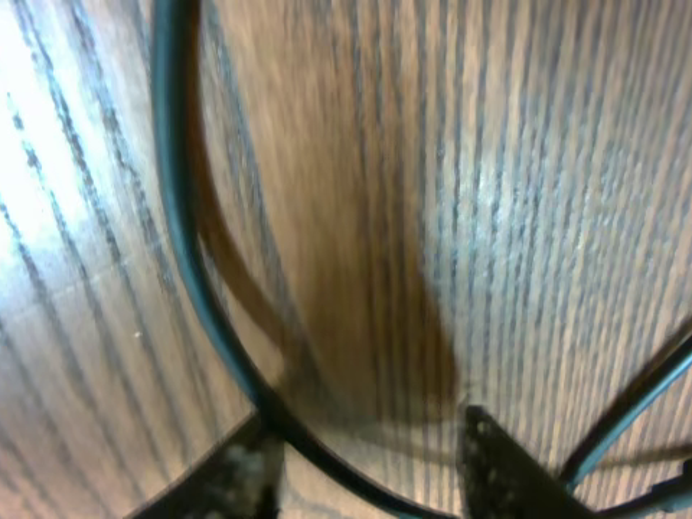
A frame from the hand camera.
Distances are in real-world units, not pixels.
> Next, the distance between the spot at pixel (118, 407) and the spot at pixel (244, 397).
2.3 centimetres
> Distance from the spot at pixel (505, 299) to the spot at pixel (678, 146)?
4.0 centimetres
> At what distance from the camera does the spot at pixel (118, 407) appear?
9.1 centimetres
> Tell me how far into the scene the spot at pixel (398, 402) sits, measured from the camera.
9.7 centimetres
> how far away is the spot at pixel (678, 146) from the camera in this shot
7.7 centimetres
> Quick one: depth of the spot at pixel (244, 397)?
9.2 centimetres
